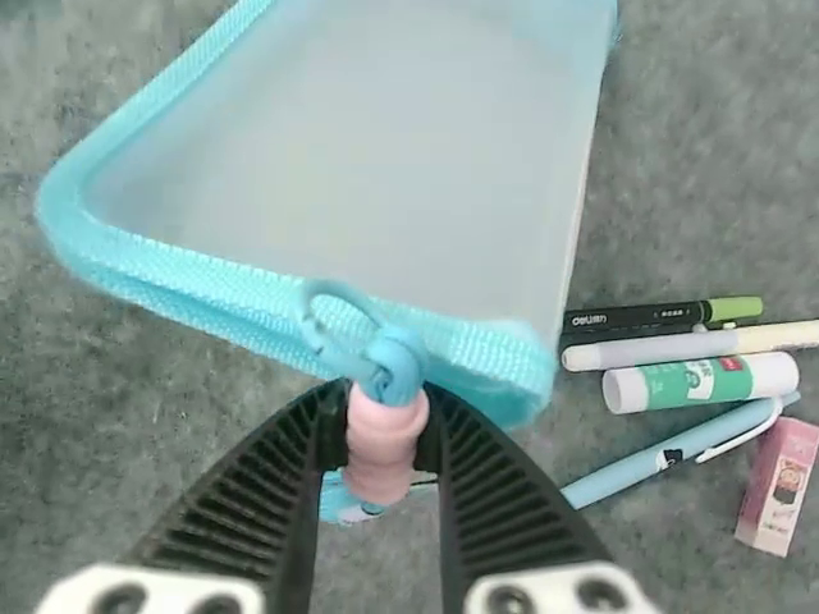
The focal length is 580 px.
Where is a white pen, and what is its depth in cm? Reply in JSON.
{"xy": [691, 347], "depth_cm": 26.4}
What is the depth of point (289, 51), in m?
0.23
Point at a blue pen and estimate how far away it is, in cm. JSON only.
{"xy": [672, 448], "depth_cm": 26.2}
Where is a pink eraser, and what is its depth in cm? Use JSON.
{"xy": [778, 484], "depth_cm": 25.8}
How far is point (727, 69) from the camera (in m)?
0.28
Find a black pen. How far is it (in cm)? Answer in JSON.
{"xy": [658, 314], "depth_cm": 26.4}
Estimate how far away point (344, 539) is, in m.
0.25
